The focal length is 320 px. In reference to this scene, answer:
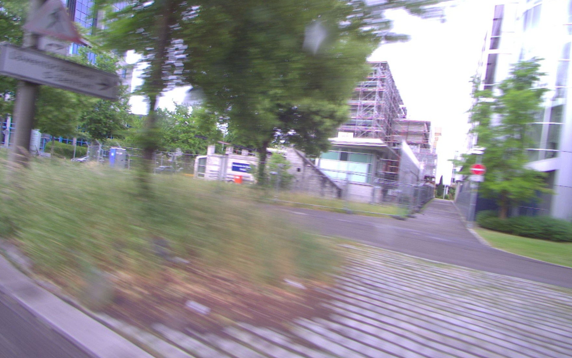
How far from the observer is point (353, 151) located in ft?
98.4

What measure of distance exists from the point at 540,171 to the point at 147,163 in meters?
21.8

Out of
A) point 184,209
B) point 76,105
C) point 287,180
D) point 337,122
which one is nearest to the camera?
point 184,209

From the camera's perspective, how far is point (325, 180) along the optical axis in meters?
27.1

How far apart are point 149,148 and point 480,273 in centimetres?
663

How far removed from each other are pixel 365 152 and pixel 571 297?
24.6 m

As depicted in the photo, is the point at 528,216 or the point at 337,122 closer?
the point at 337,122

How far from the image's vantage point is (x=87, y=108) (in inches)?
494

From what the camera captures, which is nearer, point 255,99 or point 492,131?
point 255,99

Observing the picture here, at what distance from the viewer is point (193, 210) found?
209 inches

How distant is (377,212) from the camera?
17097mm

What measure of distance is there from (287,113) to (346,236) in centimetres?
984

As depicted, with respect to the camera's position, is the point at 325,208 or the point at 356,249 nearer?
the point at 356,249

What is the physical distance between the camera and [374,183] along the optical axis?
26436mm

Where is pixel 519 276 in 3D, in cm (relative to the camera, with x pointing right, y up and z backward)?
(473, -190, -655)

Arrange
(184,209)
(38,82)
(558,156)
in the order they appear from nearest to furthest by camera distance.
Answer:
(184,209), (38,82), (558,156)

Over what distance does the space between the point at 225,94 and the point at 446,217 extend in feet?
79.0

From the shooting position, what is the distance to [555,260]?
8.87 meters

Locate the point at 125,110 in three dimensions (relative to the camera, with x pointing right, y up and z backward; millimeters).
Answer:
(-17663, 7235, -35297)

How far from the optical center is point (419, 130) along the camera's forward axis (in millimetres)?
64814

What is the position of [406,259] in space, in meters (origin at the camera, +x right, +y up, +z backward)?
(2.57, -1.65, -6.88)

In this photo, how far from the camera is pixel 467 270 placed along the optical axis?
6.64 m

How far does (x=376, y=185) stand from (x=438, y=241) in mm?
17784
